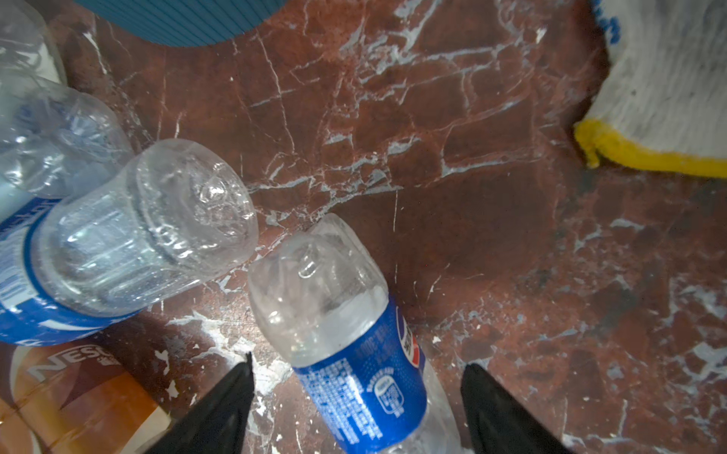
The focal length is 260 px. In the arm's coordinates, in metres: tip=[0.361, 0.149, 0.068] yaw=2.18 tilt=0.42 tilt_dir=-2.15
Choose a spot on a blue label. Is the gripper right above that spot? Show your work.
Blue label: pixel (364, 386)
Where the gripper would land: (355, 361)
Error right in the image ≈ 0.003 m
Error up in the image ≈ -0.009 m
Image right, in the arm's axes = (cos(yaw), sin(yaw)) = (cos(2.18), sin(2.18)) = (-0.572, 0.820)
Image up, in the arm's axes = (-sin(yaw), cos(yaw)) = (-0.820, -0.572)
Move = error right × image right + error up × image up = 0.003 × (-0.572, 0.820) + (-0.009) × (-0.820, -0.572) = (0.006, 0.008) m
Target = tip + move = (0.361, 0.149) + (0.006, 0.008) = (0.367, 0.157) m
Length of the move = √(0.006² + 0.008²) = 0.010 m
Lined up (within 0.02 m)? 0.010 < 0.02, so yes
